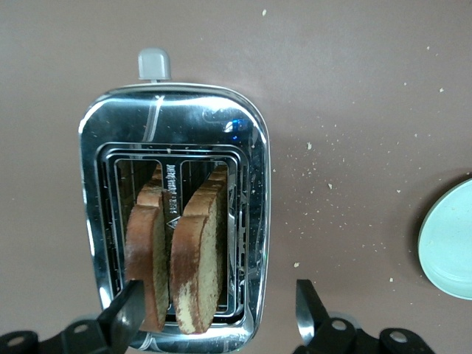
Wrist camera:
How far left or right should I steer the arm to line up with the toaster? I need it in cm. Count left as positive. 3.2
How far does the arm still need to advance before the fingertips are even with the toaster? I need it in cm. 5.4
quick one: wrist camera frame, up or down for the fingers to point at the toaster up
